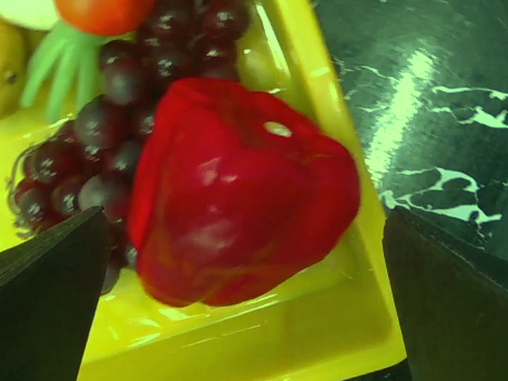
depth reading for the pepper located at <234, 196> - 14.3 centimeters
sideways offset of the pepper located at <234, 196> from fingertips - Right: 0.3 centimeters
